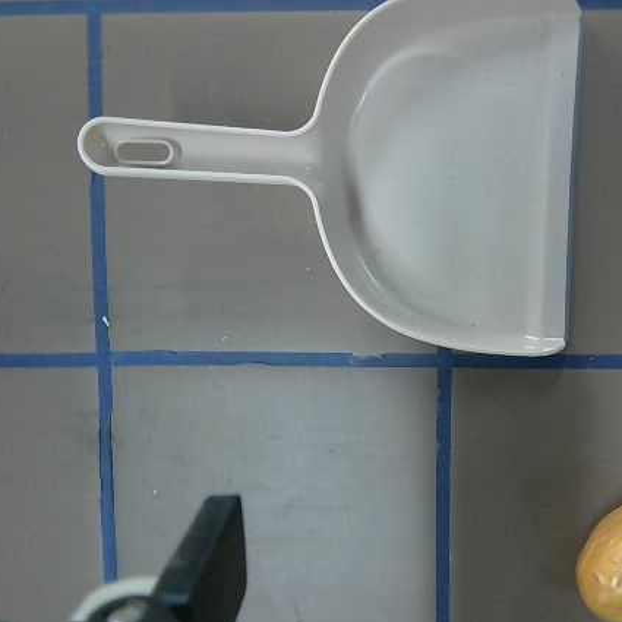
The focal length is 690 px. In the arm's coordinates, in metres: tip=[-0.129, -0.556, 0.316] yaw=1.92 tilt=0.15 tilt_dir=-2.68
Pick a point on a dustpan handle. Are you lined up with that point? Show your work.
Dustpan handle: at (116, 145)
Going straight down, the gripper lands at: (435, 376)
Gap right in the picture: about -0.179 m
Gap up in the picture: about 0.140 m
Picture right, in the arm's axes = (cos(yaw), sin(yaw)) = (cos(1.92), sin(1.92)) = (-0.342, 0.940)
Picture up, in the arm's axes = (-sin(yaw), cos(yaw)) = (-0.940, -0.342)
Move = gap right * picture right + gap up * picture up = -0.179 * (-0.342, 0.940) + 0.140 * (-0.940, -0.342) = (-0.070, -0.216) m
Goal = tip + move = (-0.129, -0.556) + (-0.070, -0.216) = (-0.199, -0.772) m
Distance to move = sqrt((-0.070)^2 + (-0.216)^2) = 0.227 m
Lined up (within 0.02 m)? 0.227 >= 0.02, so no
